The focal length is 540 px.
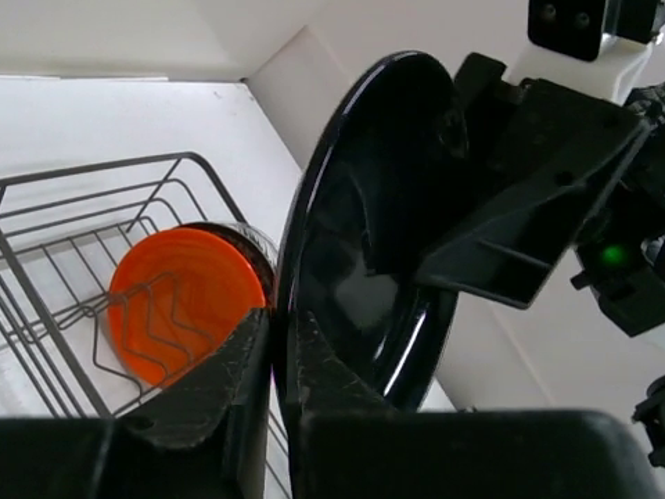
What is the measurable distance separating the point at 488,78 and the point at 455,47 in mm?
639

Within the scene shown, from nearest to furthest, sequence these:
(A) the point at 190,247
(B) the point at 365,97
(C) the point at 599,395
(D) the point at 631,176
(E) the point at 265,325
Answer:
1. (E) the point at 265,325
2. (B) the point at 365,97
3. (D) the point at 631,176
4. (A) the point at 190,247
5. (C) the point at 599,395

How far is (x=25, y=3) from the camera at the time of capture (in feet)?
1.594

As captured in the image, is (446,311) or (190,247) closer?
(446,311)

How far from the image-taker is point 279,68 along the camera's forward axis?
0.991 m

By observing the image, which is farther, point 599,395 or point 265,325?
point 599,395

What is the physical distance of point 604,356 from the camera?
0.896m

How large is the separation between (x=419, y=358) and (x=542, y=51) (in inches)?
6.88

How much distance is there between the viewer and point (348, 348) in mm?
205

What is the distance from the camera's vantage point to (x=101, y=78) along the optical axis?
2.200 feet

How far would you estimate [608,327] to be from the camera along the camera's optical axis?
88.6cm

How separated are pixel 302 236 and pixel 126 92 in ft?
2.126

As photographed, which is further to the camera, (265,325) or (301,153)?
(301,153)

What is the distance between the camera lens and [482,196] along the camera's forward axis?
0.844ft

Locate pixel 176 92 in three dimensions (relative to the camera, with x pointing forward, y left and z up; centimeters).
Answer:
(78.2, 22.8, 22.9)

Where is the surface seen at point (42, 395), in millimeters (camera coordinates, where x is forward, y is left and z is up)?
(411, 230, -116)

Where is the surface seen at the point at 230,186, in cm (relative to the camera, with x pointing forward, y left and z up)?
(76.9, 14.6, 9.0)

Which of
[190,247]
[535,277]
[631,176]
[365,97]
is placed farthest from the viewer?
[190,247]

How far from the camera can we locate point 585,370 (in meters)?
0.914

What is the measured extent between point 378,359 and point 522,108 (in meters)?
0.147

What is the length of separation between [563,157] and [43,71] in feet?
1.887

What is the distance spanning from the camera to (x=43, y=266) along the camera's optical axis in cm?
47.2

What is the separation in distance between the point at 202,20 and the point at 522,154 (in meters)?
0.577
